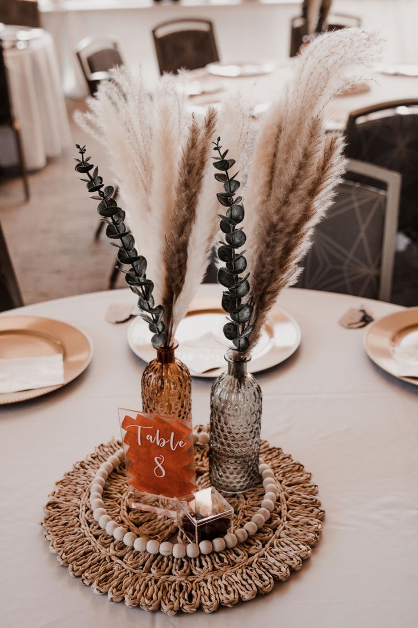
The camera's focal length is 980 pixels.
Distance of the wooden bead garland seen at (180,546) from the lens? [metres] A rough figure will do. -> 1.3 meters.
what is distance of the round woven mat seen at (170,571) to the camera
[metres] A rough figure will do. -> 1.3 meters.
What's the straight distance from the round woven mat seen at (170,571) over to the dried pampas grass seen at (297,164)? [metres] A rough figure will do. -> 0.6 meters.
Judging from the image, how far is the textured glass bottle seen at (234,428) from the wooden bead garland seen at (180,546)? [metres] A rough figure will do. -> 0.2 meters.
